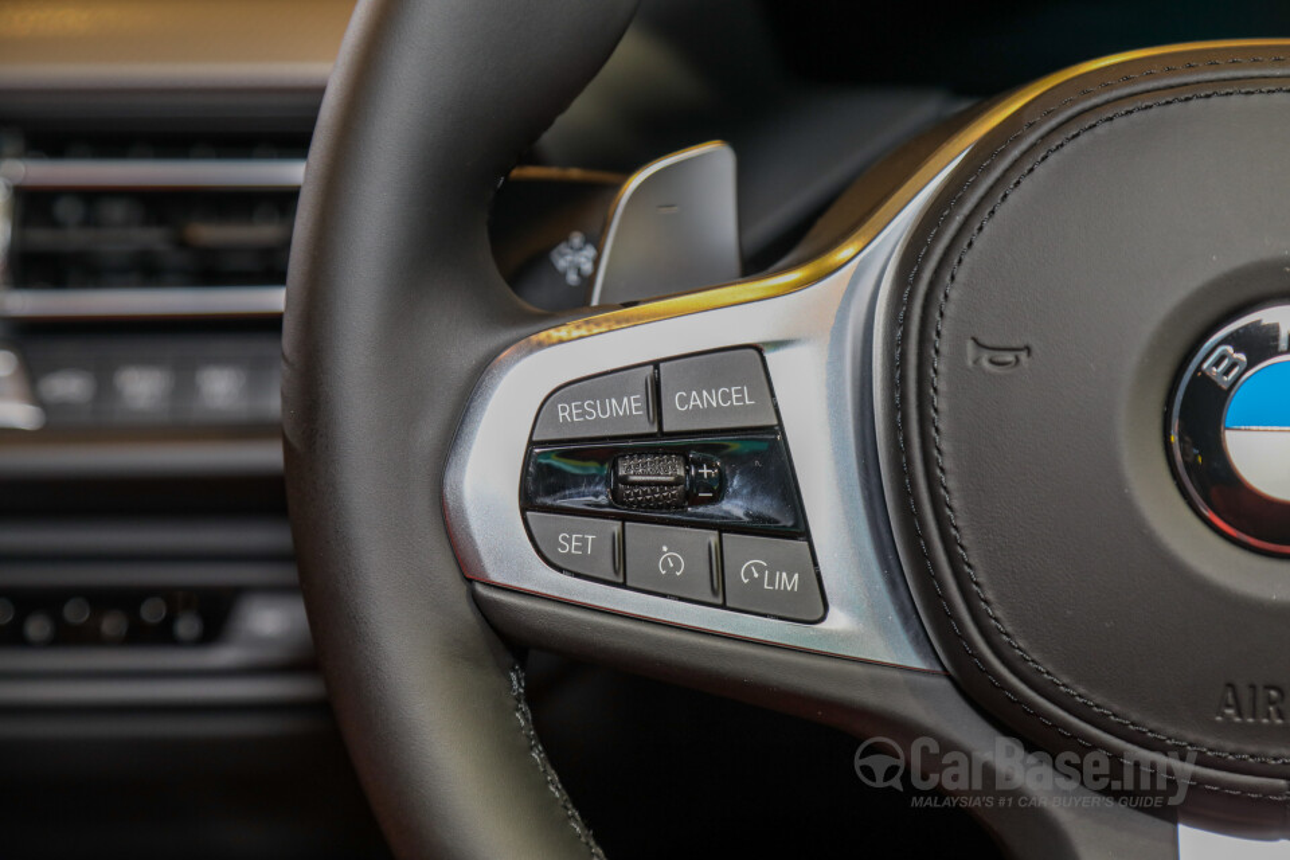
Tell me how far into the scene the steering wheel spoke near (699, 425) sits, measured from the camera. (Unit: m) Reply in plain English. The distance from the camera to the steering wheel spoke near (699, 425) is 0.301 m.
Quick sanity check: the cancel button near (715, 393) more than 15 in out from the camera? No
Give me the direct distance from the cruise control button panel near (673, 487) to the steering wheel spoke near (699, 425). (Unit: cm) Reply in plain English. The cruise control button panel near (673, 487) and the steering wheel spoke near (699, 425) are 1.2 cm apart.
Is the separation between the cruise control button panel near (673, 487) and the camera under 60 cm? Yes
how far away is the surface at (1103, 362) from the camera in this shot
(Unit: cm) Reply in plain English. The surface at (1103, 362) sits 28.4 cm from the camera.
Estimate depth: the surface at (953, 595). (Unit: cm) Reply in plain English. The distance from the camera to the surface at (953, 595) is 29.0 cm.
